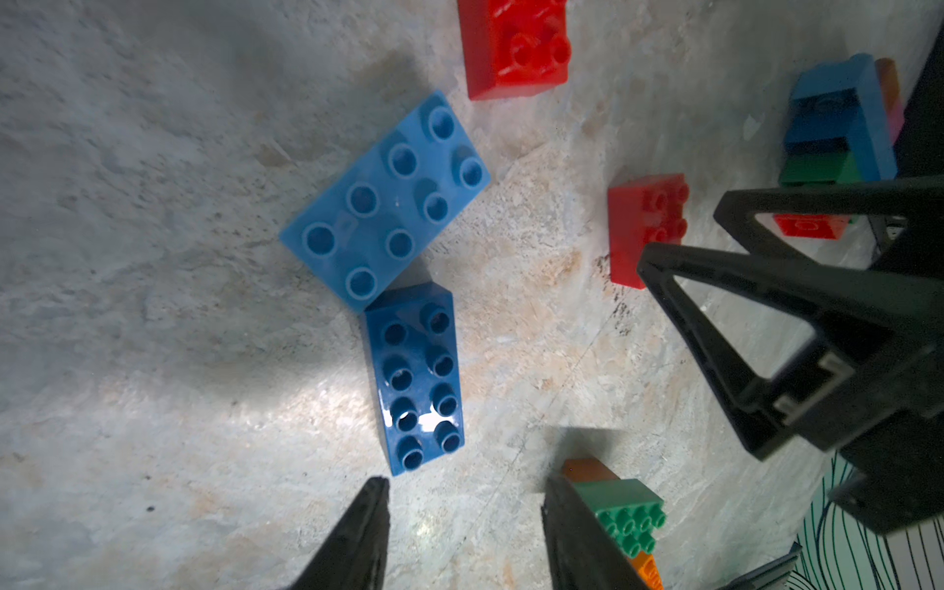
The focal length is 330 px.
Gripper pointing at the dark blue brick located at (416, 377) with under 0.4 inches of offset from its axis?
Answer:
Nope.
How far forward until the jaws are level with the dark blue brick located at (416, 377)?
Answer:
34 millimeters.
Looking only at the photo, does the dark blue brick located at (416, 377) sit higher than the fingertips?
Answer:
Yep.
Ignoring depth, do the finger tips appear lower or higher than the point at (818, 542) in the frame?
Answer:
Higher.
